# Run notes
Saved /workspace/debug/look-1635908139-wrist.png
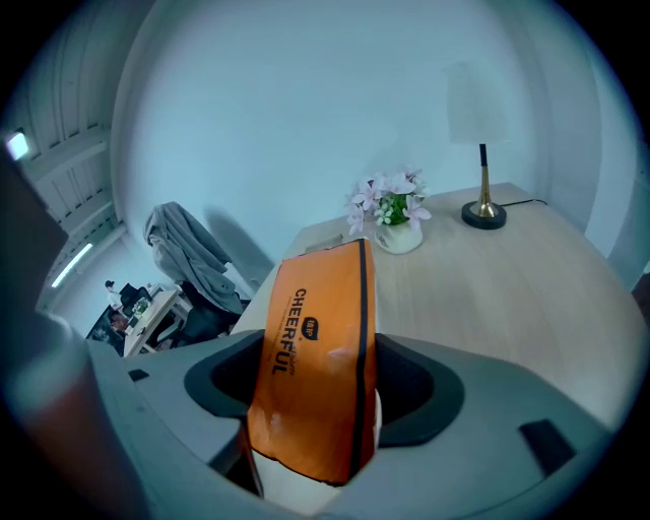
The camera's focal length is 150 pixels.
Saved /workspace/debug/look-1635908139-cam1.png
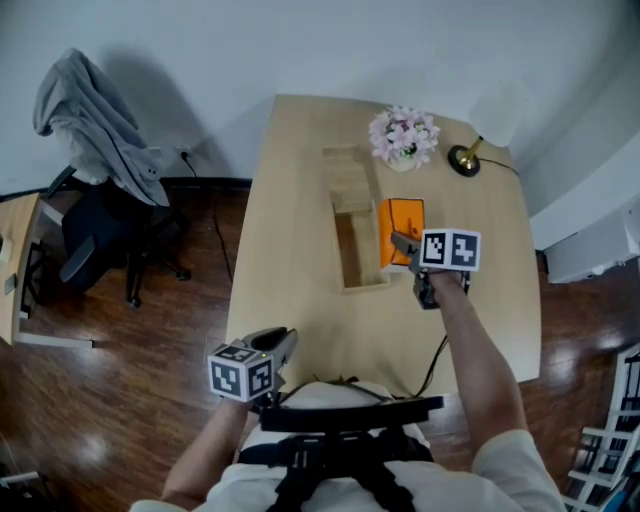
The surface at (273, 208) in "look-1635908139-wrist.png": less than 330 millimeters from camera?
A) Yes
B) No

B

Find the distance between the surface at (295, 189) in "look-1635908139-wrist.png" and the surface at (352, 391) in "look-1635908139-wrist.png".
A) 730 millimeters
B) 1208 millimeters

A

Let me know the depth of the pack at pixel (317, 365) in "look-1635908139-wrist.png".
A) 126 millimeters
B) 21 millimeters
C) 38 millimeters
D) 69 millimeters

D

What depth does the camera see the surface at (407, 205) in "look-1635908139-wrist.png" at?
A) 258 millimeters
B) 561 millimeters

A

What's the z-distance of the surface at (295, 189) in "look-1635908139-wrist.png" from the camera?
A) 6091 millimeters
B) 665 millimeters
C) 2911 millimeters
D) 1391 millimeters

B

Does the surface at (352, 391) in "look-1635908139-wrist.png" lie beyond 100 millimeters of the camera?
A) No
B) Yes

A

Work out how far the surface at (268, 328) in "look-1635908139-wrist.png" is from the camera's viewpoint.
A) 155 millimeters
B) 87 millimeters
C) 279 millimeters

B

